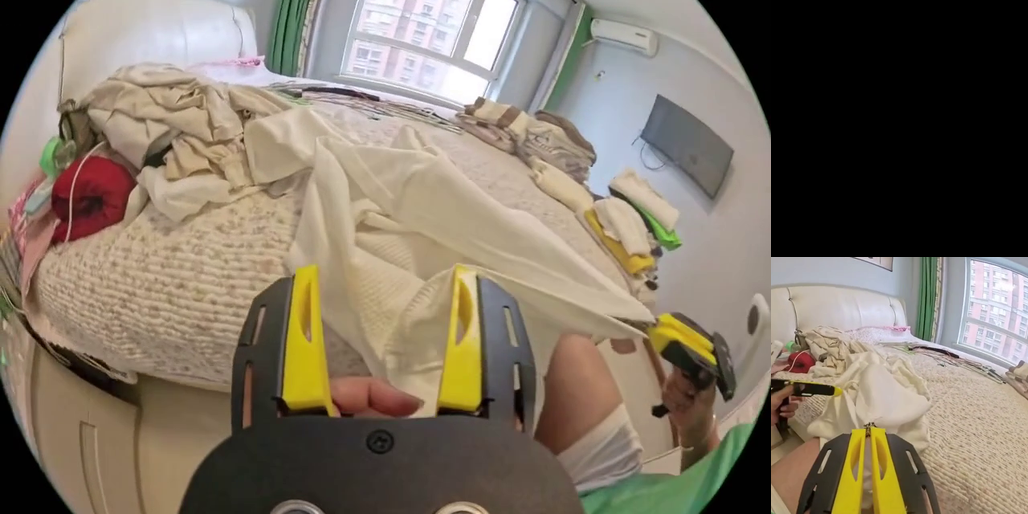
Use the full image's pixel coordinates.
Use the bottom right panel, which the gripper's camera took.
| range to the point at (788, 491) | 0.179 m |
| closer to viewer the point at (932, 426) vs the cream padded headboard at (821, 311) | The point at (932, 426) |
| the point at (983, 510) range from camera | 0.213 m |
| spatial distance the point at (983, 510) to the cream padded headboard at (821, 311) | 1.572 m |
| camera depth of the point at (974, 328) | 2.618 m |
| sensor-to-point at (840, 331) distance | 0.862 m |
